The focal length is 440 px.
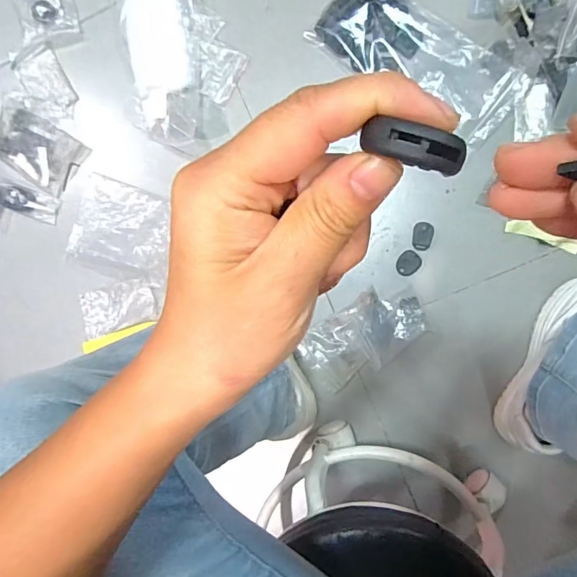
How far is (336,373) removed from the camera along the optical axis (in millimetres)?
617

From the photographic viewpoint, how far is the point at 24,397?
255mm

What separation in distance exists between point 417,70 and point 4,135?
620 millimetres

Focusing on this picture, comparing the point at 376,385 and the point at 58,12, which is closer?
the point at 376,385

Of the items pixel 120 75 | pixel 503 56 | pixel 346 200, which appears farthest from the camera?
pixel 120 75

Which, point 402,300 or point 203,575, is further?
point 402,300

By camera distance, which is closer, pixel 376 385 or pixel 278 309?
pixel 278 309

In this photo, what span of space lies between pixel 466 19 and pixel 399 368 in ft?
1.617

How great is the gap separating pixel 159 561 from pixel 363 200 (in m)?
0.247

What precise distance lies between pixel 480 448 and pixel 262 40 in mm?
685

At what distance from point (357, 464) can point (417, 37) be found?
2.029 feet

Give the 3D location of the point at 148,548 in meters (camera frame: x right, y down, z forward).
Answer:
(-0.078, 0.151, 0.254)

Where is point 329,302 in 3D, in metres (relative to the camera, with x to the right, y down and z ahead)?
(0.069, 0.025, 0.646)

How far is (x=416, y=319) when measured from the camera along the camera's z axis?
0.612 meters

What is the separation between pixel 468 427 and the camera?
60.8cm

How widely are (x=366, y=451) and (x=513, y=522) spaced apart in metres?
0.268

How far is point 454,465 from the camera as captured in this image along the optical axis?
1.991ft

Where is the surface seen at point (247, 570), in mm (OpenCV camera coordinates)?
(-27, 203, 306)

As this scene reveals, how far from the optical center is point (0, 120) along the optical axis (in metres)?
0.734

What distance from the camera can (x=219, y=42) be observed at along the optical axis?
2.224ft

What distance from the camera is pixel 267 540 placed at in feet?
1.133

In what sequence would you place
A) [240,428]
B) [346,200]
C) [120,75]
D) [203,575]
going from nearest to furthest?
[346,200] → [203,575] → [240,428] → [120,75]

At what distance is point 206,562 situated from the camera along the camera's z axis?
0.928 ft
